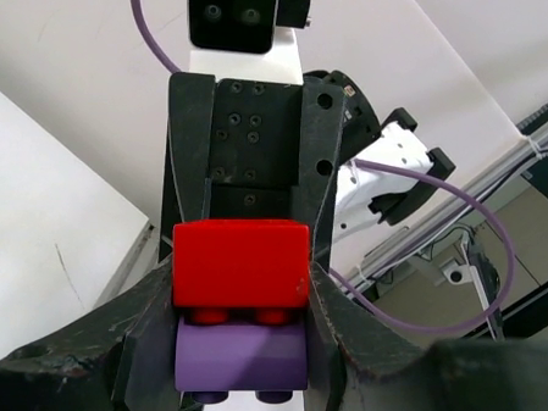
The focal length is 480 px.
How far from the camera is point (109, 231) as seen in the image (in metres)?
0.721

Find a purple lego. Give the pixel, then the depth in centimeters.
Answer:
[241, 356], 10.8 centimeters

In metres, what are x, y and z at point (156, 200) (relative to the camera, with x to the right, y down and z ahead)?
(-0.213, -0.009, 0.867)

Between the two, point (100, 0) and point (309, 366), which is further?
point (100, 0)

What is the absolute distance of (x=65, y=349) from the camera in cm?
7.4

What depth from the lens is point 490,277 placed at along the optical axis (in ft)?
2.704

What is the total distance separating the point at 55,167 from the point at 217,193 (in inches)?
22.92

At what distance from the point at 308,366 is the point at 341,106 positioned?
0.140 m

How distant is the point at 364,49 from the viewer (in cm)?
74.4

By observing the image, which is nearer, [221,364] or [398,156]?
[221,364]

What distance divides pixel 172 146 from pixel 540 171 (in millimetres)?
840

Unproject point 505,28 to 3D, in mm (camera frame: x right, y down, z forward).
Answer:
(350, -268, 732)

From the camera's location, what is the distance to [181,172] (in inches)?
7.79

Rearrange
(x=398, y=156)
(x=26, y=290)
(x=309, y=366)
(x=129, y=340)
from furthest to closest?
(x=26, y=290) → (x=398, y=156) → (x=309, y=366) → (x=129, y=340)

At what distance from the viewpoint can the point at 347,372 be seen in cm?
6.1

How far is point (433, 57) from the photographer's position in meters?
0.745

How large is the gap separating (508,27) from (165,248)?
0.711 metres

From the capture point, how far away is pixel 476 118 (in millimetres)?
781
